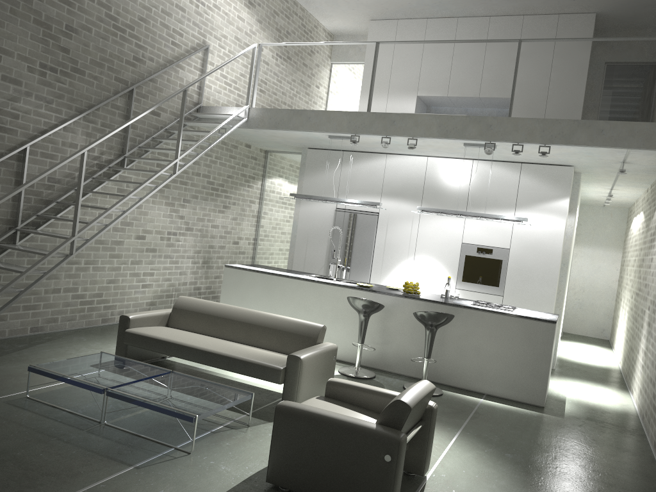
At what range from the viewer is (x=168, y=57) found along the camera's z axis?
26.4ft

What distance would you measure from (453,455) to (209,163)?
630cm

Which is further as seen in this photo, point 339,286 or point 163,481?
point 339,286

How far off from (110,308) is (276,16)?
6.13 meters

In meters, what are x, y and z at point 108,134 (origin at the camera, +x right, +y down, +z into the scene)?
(-2.34, -1.18, 6.05)

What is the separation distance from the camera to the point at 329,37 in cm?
1257

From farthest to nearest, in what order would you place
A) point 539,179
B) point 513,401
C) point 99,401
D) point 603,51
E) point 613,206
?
1. point 613,206
2. point 603,51
3. point 539,179
4. point 513,401
5. point 99,401

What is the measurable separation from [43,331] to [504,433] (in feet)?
17.3

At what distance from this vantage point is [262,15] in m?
10.1

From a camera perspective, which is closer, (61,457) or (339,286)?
(61,457)

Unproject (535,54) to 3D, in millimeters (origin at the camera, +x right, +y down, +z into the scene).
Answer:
(3741, -3464, 10256)

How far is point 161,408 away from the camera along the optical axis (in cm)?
401

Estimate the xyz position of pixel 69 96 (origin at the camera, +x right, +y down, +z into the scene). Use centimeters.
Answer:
(-302, -175, 663)

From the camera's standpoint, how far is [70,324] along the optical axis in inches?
279

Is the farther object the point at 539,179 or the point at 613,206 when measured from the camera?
the point at 613,206

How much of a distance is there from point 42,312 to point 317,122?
4275 mm

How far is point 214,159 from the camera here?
368 inches

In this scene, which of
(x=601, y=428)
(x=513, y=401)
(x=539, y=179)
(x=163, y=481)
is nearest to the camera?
(x=163, y=481)

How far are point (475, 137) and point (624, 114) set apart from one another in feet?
16.5

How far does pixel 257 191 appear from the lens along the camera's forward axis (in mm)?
10659

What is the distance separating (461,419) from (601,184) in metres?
5.89

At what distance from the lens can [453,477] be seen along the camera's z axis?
410 centimetres

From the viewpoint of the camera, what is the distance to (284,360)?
5228 millimetres
